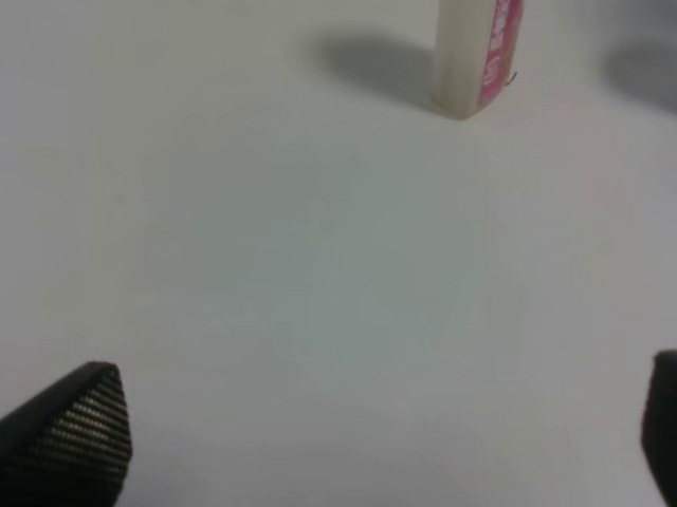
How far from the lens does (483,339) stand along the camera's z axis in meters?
0.353

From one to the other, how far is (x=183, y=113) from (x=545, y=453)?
350mm

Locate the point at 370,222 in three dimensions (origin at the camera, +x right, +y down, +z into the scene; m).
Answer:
(0.021, -0.018, 0.413)

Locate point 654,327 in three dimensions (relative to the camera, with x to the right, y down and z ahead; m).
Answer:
(0.172, 0.043, 0.353)

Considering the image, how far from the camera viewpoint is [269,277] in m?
0.389

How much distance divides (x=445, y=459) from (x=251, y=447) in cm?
9.5

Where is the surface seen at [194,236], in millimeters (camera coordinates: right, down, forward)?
(-92, -9, 414)

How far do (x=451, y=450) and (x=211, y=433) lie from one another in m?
0.120

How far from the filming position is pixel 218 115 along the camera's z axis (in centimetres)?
49.2

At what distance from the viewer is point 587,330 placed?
354 millimetres

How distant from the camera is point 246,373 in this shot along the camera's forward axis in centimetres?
34.8

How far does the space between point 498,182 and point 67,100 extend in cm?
34.0

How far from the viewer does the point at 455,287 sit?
376 mm

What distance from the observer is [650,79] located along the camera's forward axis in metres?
0.491

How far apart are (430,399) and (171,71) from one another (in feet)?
1.155

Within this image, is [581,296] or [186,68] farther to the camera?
[186,68]

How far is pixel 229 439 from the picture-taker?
12.76 inches

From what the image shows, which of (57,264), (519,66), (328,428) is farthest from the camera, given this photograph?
(519,66)

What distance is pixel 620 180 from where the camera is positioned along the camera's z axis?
1.398 feet

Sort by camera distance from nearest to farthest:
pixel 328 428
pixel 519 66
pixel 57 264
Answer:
1. pixel 328 428
2. pixel 57 264
3. pixel 519 66

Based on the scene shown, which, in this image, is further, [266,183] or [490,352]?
[266,183]

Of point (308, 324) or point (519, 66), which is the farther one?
point (519, 66)
